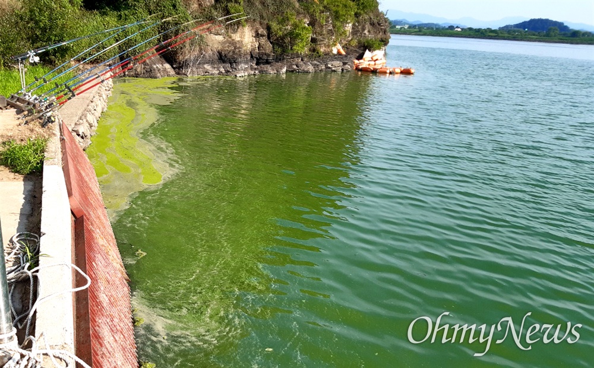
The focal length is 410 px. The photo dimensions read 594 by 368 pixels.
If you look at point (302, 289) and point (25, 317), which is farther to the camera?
point (302, 289)

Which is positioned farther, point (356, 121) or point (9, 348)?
point (356, 121)

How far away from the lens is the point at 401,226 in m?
8.38

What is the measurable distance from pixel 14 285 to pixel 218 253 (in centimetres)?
332

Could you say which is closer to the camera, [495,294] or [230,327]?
[230,327]

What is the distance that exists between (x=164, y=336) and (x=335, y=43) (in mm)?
36533

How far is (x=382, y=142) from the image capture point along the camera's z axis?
14.5 meters

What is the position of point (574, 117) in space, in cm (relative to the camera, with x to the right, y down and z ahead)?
(1405, -339, 2100)

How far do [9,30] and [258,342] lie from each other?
15.7 m

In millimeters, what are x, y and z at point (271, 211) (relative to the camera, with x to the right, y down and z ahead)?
(-536, 561, 8594)

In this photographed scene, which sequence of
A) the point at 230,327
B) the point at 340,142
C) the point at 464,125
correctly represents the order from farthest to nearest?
the point at 464,125 > the point at 340,142 > the point at 230,327

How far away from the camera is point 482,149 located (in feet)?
46.5

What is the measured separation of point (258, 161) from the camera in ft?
37.5

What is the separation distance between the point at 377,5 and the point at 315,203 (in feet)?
153

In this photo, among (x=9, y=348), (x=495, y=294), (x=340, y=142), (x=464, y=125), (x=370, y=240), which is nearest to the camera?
(x=9, y=348)

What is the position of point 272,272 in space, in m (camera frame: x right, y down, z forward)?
(-0.39, 1.40, 6.56)

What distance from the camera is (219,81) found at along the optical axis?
989 inches

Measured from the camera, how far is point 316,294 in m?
6.12

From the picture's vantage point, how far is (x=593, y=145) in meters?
15.8

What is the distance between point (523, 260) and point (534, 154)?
795 centimetres

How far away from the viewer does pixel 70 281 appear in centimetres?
387

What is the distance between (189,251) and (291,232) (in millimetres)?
1944

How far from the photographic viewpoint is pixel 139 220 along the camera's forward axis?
25.1 ft
